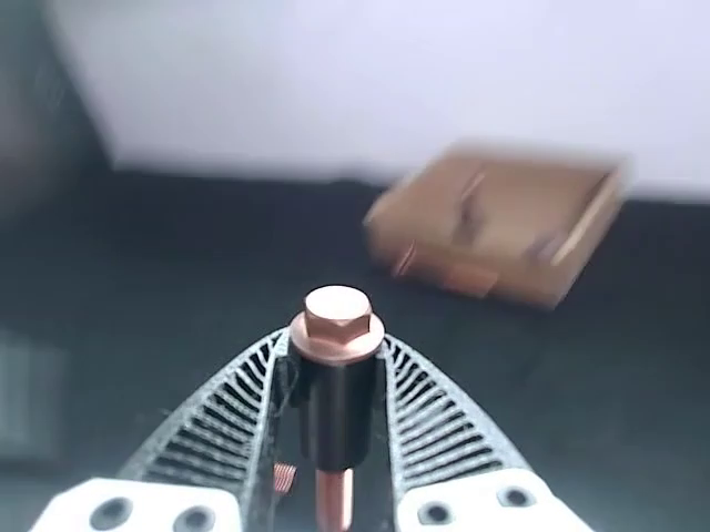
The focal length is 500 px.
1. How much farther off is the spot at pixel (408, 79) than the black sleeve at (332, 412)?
My estimate is 0.425 m.
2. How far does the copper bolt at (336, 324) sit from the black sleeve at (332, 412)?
It comes to 0.023 m.
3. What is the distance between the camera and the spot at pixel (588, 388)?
Roughly 0.280 m.
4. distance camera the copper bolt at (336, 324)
Somewhere near 0.119 m.
